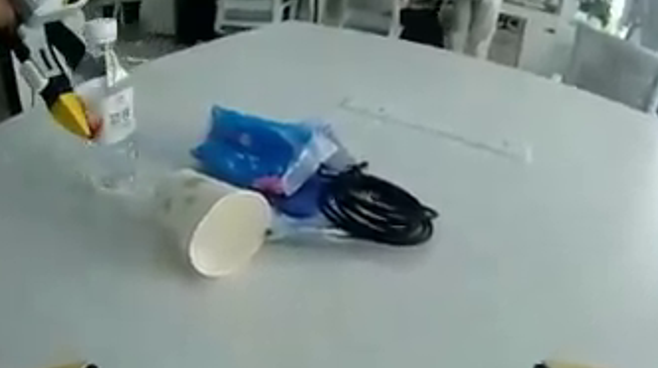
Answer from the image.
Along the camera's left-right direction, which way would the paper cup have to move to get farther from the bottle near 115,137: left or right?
Right
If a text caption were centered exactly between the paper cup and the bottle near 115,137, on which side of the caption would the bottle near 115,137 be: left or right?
Left
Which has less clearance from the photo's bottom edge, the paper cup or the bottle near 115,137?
The paper cup
